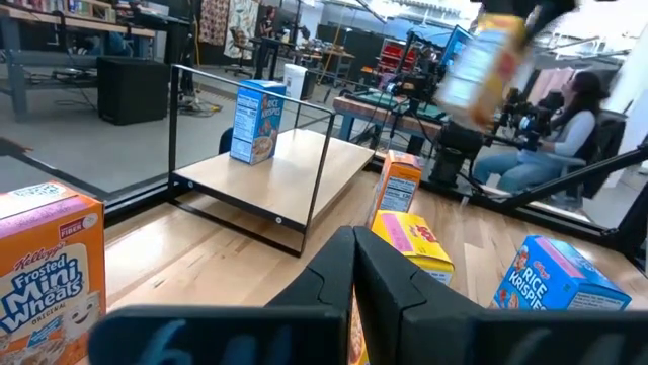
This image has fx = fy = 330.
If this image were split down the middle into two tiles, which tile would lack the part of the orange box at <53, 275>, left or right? right
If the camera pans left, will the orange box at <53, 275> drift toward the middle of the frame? yes
